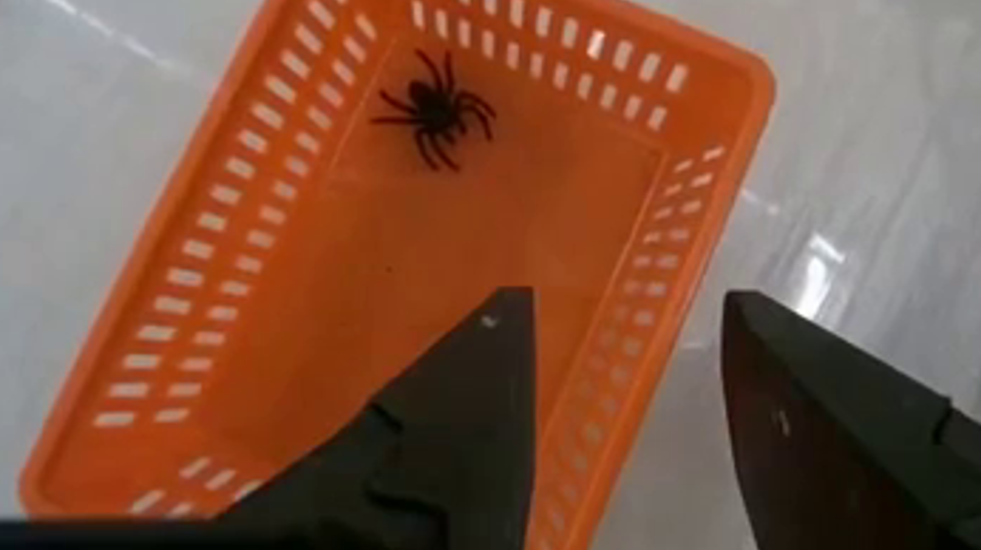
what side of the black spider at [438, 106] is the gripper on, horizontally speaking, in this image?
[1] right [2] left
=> 1
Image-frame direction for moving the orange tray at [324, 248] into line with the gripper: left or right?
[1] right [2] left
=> 1
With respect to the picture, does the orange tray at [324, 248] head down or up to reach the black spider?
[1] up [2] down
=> 1
